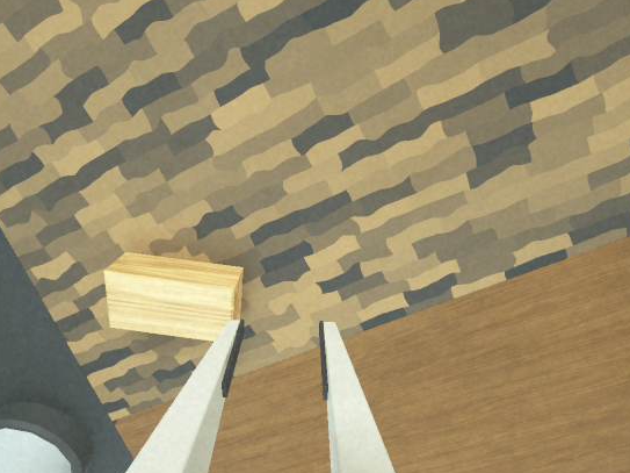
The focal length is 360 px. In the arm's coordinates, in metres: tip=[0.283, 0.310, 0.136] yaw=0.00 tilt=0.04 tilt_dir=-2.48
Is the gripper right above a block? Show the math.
Block: at (172, 295)
Where the gripper would land: (291, 264)
Offset right in the image: about -0.067 m
Offset up in the image: about -0.008 m
Image right, in the arm's axes = (cos(yaw), sin(yaw)) = (cos(0.00), sin(0.00)) = (1.000, 0.000)
Image up, in the arm's axes = (-sin(yaw), cos(yaw)) = (0.000, 1.000)
Move = offset right * image right + offset up * image up = -0.067 * (1.000, 0.000) + (-0.008) * (0.000, 1.000) = (-0.067, -0.008) m
New position = tip + move = (0.283, 0.310) + (-0.067, -0.008) = (0.216, 0.302) m
Distance to move = sqrt((-0.067)^2 + (-0.008)^2) = 0.067 m
Lined up (within 0.02 m)? 0.067 >= 0.02, so no
